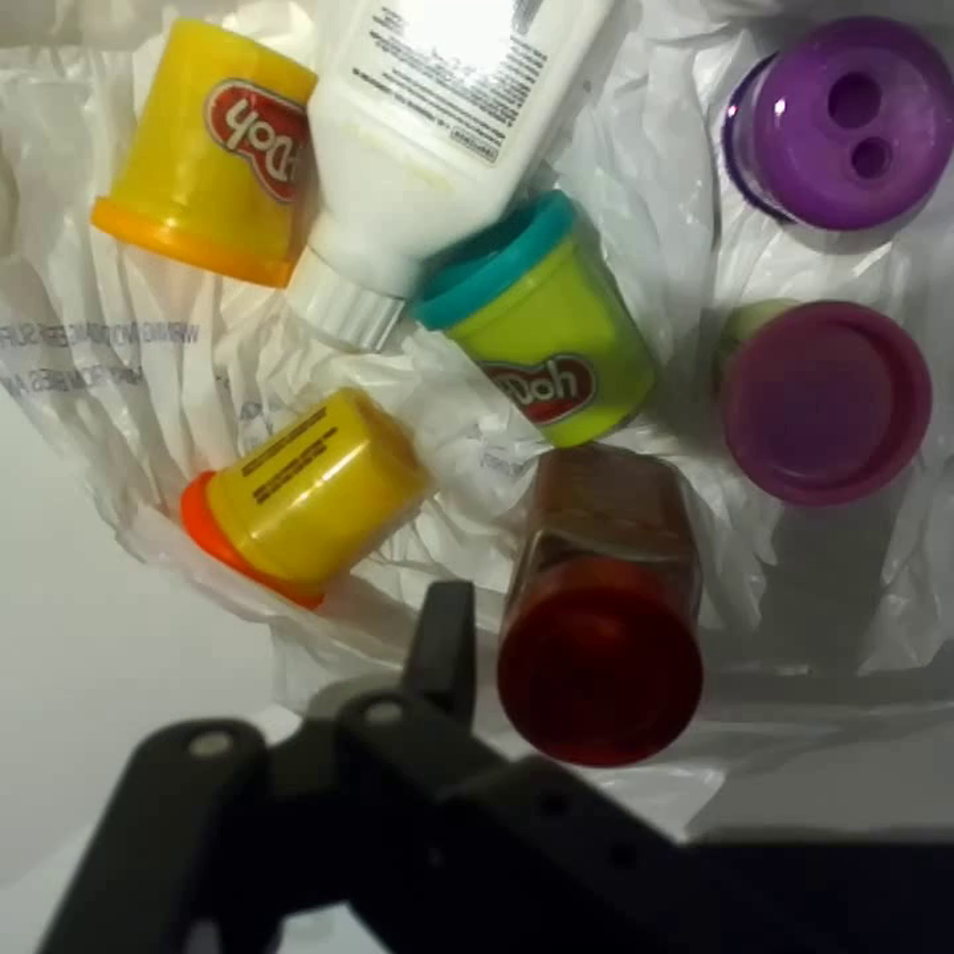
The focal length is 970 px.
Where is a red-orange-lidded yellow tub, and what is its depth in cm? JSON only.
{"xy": [334, 484], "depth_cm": 26.5}
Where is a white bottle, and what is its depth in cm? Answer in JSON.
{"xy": [427, 159], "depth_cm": 24.2}
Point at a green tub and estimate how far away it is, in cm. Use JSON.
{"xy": [571, 339], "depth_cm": 25.1}
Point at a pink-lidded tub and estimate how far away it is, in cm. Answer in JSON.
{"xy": [824, 404], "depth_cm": 24.5}
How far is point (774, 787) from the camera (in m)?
0.337
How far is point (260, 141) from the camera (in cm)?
24.3
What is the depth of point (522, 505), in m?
0.298
